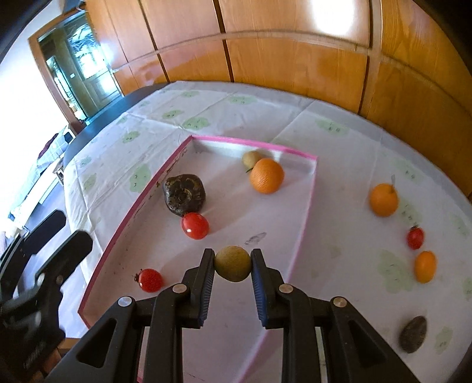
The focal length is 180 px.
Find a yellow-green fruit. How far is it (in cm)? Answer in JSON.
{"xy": [232, 262], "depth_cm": 10.1}
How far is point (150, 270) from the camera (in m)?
0.16
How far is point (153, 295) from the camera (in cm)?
16.3
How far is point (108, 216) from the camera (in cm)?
23.7
